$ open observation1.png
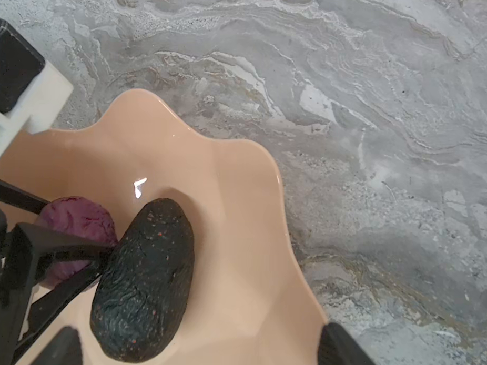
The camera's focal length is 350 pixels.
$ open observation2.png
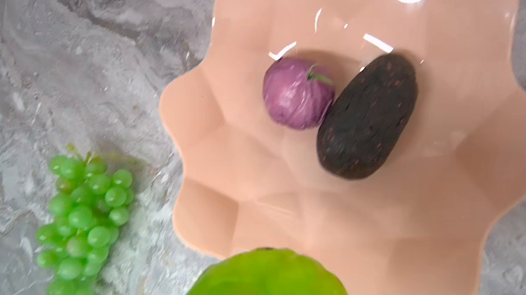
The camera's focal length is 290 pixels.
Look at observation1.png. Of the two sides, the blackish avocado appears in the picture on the left.
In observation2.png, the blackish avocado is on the right.
